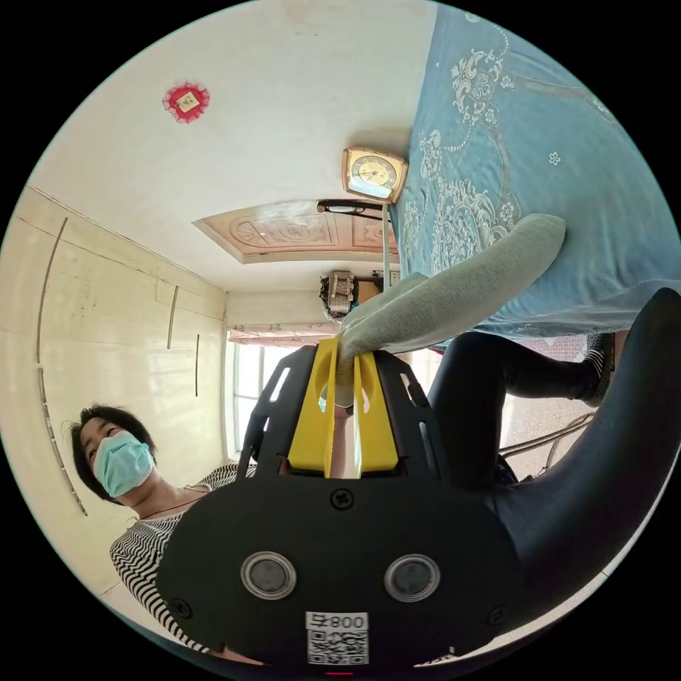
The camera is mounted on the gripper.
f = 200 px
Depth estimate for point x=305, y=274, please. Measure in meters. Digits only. 2.42
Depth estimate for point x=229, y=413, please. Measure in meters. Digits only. 3.32
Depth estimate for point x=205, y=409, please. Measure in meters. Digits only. 2.79
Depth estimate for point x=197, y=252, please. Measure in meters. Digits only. 1.74
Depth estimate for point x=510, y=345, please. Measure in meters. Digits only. 0.33
